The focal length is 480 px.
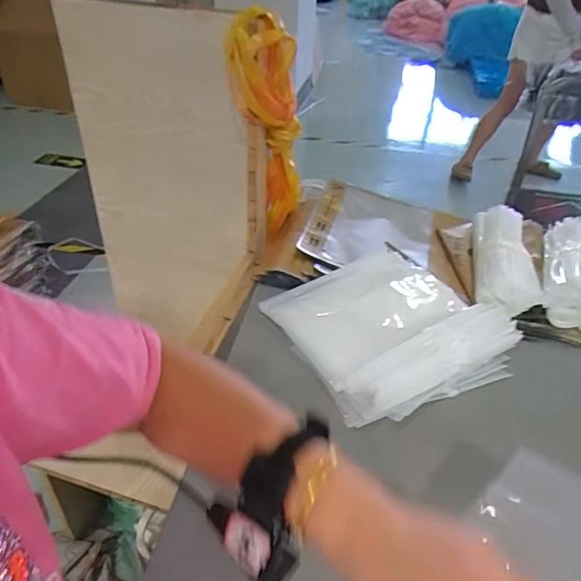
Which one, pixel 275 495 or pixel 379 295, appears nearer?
pixel 275 495

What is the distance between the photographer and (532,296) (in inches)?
25.68

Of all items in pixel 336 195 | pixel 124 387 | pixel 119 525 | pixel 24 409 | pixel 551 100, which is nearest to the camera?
pixel 24 409

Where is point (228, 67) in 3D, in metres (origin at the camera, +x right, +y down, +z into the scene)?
(-0.078, -0.280, 0.600)

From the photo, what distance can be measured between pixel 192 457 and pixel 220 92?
0.481m

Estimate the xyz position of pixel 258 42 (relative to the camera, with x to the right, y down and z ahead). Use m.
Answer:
(-0.037, -0.289, 0.559)

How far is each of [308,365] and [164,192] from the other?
1.430 ft

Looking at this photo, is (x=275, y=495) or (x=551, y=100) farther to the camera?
(x=551, y=100)

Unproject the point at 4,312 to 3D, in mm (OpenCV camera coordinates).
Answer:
(-157, 12, 263)

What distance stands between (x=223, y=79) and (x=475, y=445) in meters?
0.537

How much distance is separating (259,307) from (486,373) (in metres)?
0.308

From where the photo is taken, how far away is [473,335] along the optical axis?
1.972 feet

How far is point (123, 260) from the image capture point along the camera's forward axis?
931mm

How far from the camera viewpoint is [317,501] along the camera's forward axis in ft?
1.047

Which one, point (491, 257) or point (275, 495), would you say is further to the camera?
point (491, 257)

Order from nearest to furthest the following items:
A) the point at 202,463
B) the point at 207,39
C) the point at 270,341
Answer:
the point at 202,463 → the point at 207,39 → the point at 270,341

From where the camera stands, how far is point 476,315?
0.633 m

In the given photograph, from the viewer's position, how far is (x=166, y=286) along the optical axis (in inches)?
36.98

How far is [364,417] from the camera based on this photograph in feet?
1.795

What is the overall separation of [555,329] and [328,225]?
1.256 ft

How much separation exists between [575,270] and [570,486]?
415 millimetres

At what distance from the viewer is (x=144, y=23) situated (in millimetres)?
590

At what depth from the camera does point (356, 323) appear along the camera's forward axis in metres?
0.658
